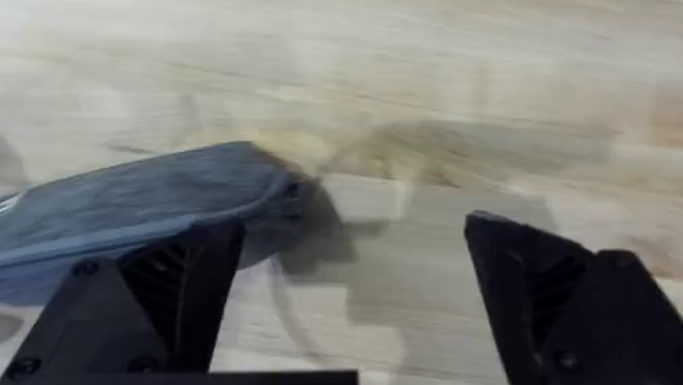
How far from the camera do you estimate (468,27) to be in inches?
13.56

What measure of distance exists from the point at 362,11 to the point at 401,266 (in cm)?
18.3

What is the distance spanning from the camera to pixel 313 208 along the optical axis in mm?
352

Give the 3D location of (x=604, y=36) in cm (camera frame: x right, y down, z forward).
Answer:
(18.4, -10.9, 34.0)

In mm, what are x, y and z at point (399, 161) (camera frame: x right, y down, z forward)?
(41, -22, 348)

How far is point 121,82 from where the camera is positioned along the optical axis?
1.169 feet

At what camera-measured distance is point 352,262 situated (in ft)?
1.152

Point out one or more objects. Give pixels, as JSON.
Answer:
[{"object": "bag", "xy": [118, 213]}]

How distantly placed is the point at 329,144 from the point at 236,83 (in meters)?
0.079

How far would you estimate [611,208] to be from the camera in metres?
0.342

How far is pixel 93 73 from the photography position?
357 mm

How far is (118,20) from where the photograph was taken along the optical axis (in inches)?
13.99

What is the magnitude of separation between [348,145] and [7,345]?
0.290 meters

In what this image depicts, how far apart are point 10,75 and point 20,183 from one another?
0.257 feet

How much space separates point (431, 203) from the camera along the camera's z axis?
34.8cm
